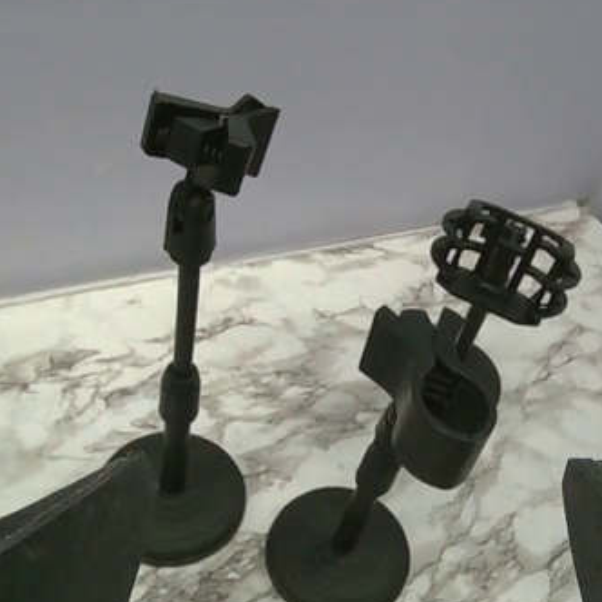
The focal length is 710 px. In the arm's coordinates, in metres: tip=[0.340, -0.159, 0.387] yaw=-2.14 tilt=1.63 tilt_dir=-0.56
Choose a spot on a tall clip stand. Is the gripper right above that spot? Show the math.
Tall clip stand: at (191, 309)
Spot straight below the gripper: below the image
Error right in the image ≈ -0.064 m
Error up in the image ≈ 0.206 m
Image right, in the arm's axes = (cos(yaw), sin(yaw)) = (cos(-2.14), sin(-2.14)) = (-0.539, -0.842)
Image up, in the arm's axes = (-sin(yaw), cos(yaw)) = (0.842, -0.539)
Move = error right * image right + error up * image up = -0.064 * (-0.539, -0.842) + 0.206 * (0.842, -0.539) = (0.208, -0.057) m
Goal = tip + move = (0.340, -0.159) + (0.208, -0.057) = (0.548, -0.216) m
Length of the move = sqrt(0.208^2 + (-0.057)^2) = 0.216 m
Lined up (within 0.02 m)? 0.216 >= 0.02, so no
